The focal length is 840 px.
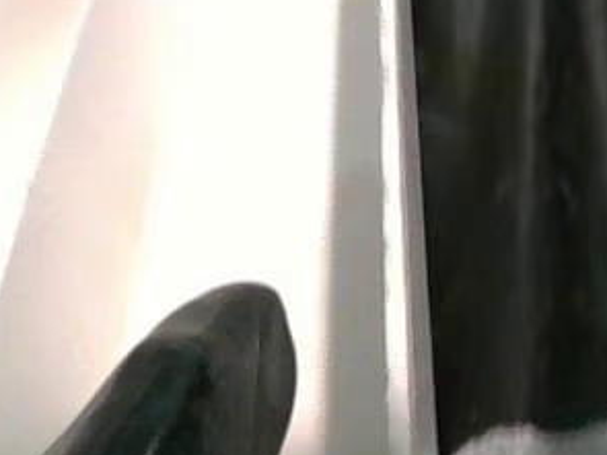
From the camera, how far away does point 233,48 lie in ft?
0.625

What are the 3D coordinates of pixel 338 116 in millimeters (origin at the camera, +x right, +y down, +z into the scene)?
(7, -23, 169)

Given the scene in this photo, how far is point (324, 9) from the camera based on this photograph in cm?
19.2

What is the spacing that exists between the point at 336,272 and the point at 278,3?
0.261 feet

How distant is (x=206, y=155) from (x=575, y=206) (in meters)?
0.074

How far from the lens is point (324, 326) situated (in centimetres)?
13.9

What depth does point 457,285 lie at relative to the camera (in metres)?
0.142

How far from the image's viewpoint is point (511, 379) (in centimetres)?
12.5

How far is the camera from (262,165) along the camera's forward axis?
6.61 inches

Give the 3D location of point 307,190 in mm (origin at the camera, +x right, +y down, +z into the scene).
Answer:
(1, -7, 161)

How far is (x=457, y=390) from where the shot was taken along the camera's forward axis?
0.125 meters

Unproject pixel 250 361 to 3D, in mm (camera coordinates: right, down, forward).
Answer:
(-5, 13, 85)

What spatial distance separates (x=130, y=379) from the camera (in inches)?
3.02

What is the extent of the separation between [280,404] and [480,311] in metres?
0.052

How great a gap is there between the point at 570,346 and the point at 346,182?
2.11 inches

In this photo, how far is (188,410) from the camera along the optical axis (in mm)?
72

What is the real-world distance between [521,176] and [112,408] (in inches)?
4.04
